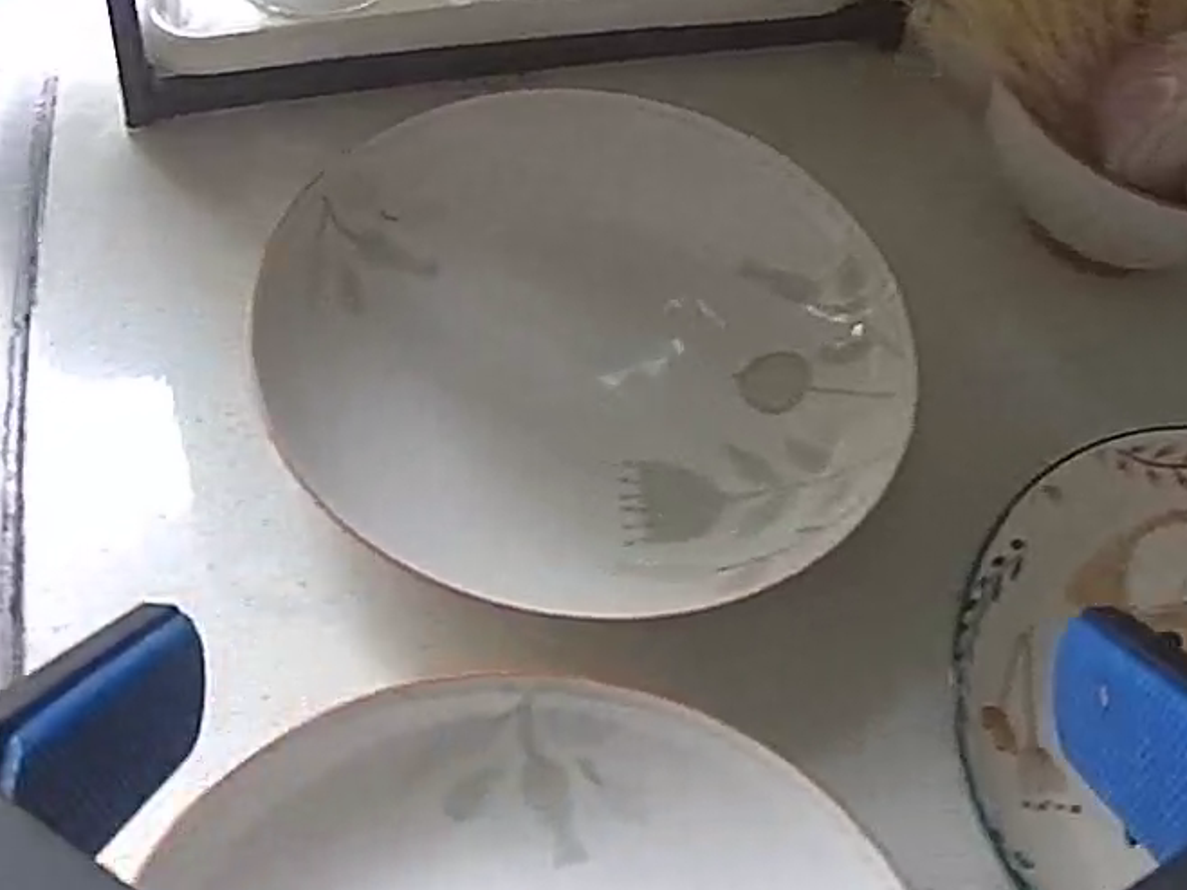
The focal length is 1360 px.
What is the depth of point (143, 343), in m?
0.392
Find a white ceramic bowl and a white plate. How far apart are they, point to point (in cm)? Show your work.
White ceramic bowl: at (1070, 204), depth ≈ 41.7 cm
White plate: at (579, 351), depth ≈ 41.0 cm
Difference in the image plane ≈ 16.3 cm
Depth difference = 41.7 - 41.0 = 0.7 cm
Total distance = √(difference in the image plane² + depth difference²) = √(16.3² + 0.7²) = 16.3 cm
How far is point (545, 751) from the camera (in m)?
0.308
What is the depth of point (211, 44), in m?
0.446
